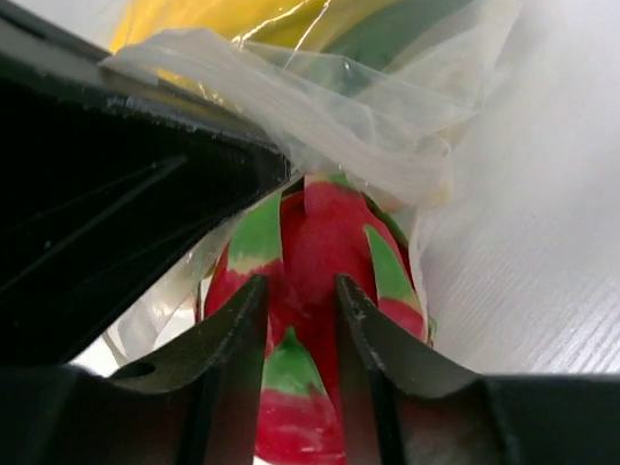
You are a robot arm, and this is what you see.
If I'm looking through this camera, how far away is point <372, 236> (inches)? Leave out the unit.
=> 5.8
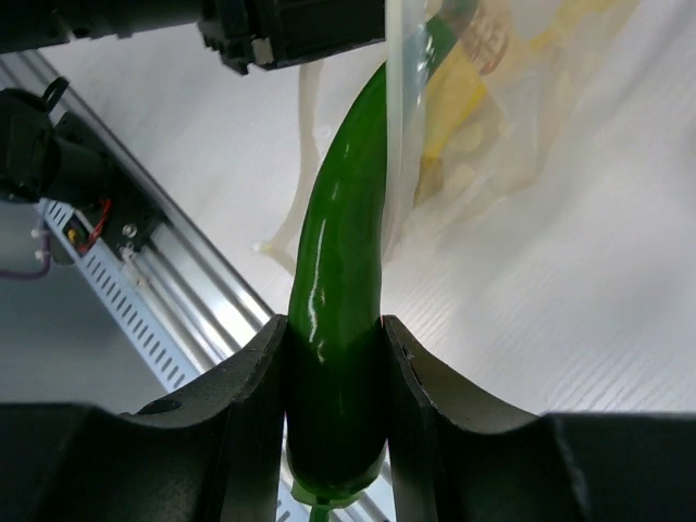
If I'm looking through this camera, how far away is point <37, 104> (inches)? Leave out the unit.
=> 14.5
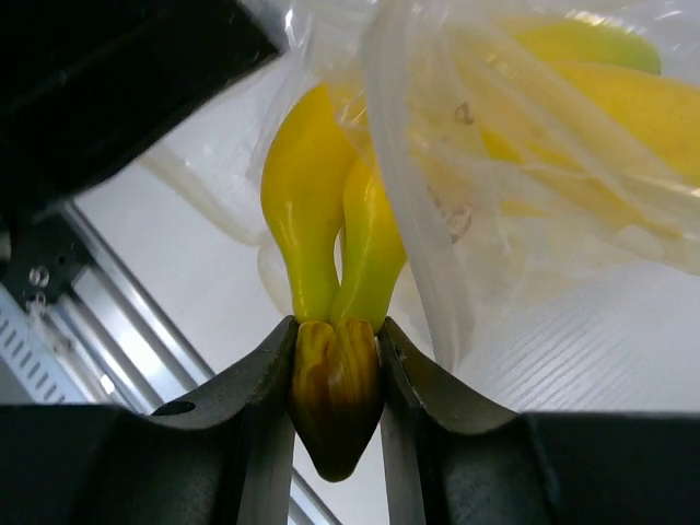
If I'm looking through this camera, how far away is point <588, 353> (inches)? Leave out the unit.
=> 8.9
